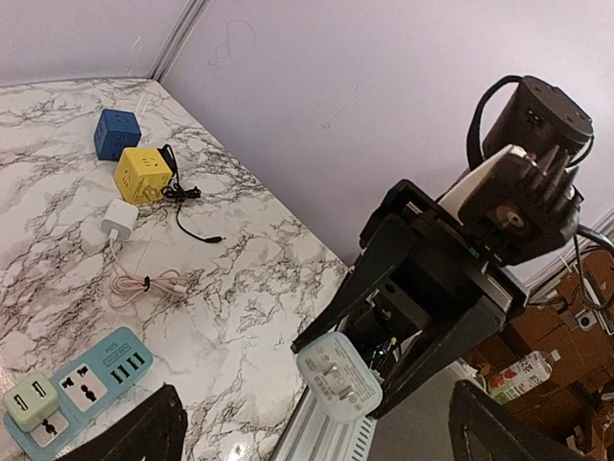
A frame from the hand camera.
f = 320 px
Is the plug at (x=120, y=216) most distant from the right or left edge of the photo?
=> right
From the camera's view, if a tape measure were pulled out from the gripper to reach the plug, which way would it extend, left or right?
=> left
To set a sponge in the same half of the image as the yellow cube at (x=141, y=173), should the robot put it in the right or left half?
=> left
